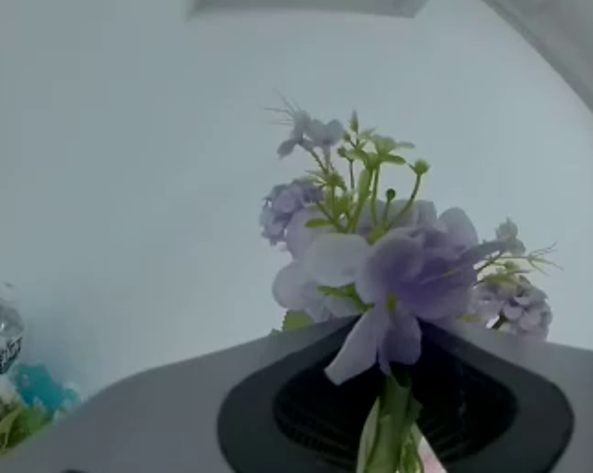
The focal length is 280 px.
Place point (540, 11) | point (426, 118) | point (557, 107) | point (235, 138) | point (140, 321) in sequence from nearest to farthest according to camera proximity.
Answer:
point (140, 321), point (235, 138), point (426, 118), point (557, 107), point (540, 11)

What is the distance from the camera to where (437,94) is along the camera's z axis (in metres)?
0.668

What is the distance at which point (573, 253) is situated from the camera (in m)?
0.773

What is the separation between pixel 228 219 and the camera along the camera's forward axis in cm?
53.5

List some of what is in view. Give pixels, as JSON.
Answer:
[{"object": "blooms", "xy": [391, 261]}, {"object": "stems", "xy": [388, 428]}]

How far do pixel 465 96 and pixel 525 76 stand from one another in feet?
1.796

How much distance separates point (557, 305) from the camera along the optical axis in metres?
0.724

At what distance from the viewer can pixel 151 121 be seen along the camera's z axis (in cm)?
51.1

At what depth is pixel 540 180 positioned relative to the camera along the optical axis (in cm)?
75.4

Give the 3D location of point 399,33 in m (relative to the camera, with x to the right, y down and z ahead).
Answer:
(0.285, -0.617, 0.657)

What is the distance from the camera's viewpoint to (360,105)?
0.608 meters

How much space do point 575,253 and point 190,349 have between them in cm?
131.7

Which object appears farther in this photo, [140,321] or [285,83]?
[285,83]

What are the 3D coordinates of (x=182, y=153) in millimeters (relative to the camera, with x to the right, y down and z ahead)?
(-222, -149, 522)

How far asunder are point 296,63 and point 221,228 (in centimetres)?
41.0

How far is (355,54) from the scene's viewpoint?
617 mm

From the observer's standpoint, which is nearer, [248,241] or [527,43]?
[248,241]

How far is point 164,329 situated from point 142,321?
0.131ft
